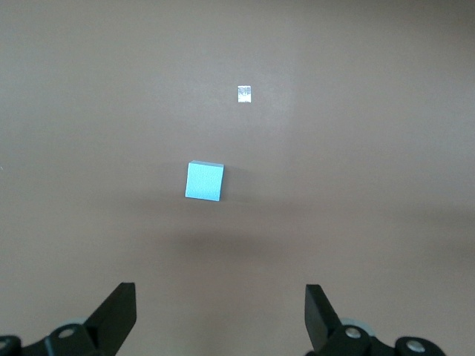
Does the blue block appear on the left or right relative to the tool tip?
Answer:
Left
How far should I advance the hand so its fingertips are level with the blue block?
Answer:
34.4 cm
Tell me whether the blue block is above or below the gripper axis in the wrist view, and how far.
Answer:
Up by 4.4 cm
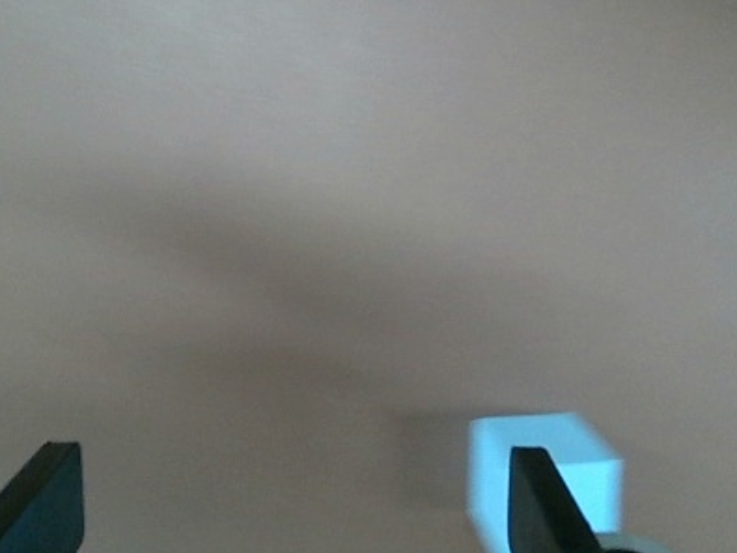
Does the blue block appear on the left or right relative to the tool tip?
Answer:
Right
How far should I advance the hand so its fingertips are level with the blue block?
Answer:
22.0 cm
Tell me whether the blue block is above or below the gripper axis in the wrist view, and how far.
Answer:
Down by 10.8 cm
